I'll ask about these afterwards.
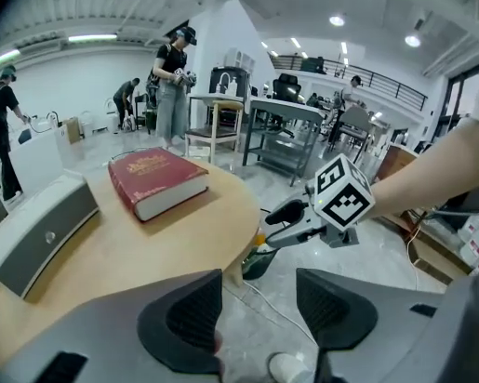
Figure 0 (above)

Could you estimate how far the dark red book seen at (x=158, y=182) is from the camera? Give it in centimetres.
The dark red book seen at (x=158, y=182) sits about 26.5 cm away.

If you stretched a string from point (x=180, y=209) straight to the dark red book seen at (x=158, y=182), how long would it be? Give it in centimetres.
Looks like 6.9 cm.

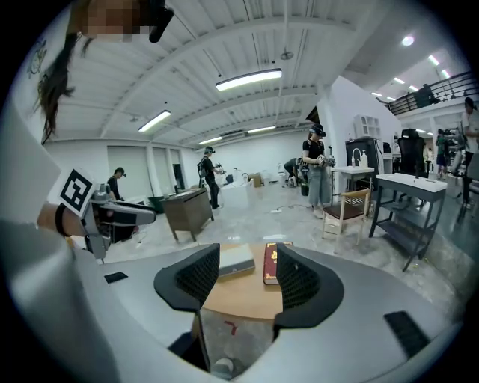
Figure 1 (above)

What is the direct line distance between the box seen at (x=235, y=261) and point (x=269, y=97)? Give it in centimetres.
I'd say 330.0 cm.

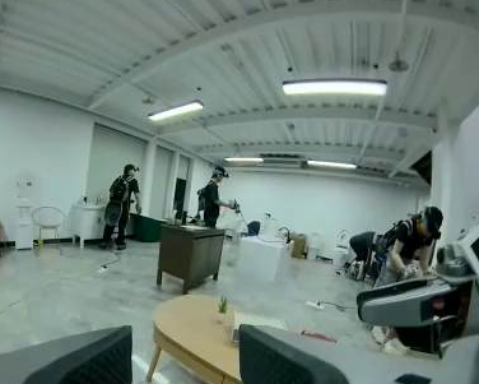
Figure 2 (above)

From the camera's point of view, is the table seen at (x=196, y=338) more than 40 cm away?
Yep.

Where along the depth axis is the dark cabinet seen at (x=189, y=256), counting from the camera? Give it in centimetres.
Roughly 185.8 cm.

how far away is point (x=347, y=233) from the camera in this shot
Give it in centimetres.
Looks like 531.9 cm.

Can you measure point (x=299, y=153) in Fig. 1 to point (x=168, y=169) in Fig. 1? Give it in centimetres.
Looks like 599.0 cm.

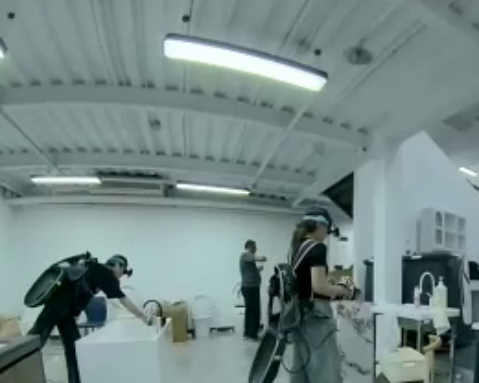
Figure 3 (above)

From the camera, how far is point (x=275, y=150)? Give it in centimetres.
Looks like 393.2 cm.

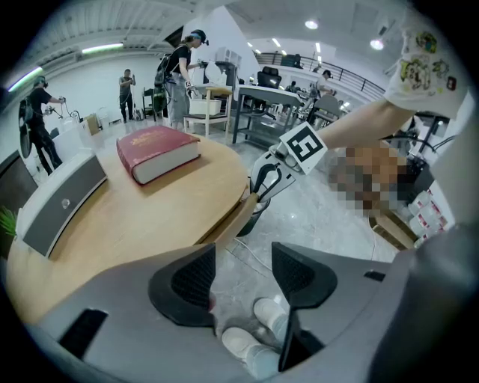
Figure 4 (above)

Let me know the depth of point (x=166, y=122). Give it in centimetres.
191.7 cm from the camera.

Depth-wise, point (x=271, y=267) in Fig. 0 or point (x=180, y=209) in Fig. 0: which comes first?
Closer: point (x=180, y=209) in Fig. 0

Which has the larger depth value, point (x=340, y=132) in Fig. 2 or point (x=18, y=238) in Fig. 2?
Point (x=340, y=132) in Fig. 2 is deeper.

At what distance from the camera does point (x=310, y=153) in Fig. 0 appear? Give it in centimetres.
Approximately 143.2 cm.

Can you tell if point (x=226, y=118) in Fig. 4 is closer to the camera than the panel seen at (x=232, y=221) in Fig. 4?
Nope.

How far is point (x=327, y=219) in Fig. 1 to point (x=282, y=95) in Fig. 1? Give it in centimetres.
It comes to 288.6 cm.

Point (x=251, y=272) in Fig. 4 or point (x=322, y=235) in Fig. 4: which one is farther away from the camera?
Point (x=322, y=235) in Fig. 4, it's more distant.

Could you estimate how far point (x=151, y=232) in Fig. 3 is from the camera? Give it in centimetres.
That's 556.7 cm.

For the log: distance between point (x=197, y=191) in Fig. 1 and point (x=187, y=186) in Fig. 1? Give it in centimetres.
Somewhere around 357.8 cm.

